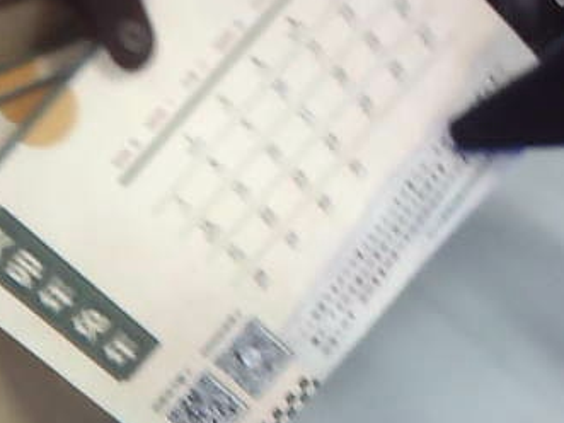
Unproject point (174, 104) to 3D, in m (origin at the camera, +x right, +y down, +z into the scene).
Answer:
(-0.026, -0.026, 0.190)

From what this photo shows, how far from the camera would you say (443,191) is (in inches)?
9.30

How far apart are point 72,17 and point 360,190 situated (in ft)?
0.294

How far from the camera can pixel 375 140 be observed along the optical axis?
222 millimetres

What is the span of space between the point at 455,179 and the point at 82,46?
0.115 metres

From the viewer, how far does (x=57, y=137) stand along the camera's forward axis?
17.6cm

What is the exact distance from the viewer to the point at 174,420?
19.9cm

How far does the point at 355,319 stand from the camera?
226mm

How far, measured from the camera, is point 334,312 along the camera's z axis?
0.729ft

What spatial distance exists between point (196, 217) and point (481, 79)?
96 mm

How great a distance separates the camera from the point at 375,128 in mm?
221

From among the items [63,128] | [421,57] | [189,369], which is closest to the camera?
[63,128]

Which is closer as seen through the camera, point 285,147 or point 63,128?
point 63,128

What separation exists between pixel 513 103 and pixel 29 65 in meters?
0.133

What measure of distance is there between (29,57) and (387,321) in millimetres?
203

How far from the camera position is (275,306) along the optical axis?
0.694 ft

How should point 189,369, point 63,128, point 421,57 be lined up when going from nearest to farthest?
point 63,128 → point 189,369 → point 421,57

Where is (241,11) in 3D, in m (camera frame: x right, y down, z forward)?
(-0.010, -0.049, 0.195)

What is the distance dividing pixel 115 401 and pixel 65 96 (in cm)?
7.6

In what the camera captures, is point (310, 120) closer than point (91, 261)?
No

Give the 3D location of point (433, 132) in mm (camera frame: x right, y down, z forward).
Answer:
(43, -22, 231)

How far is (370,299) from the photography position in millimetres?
228
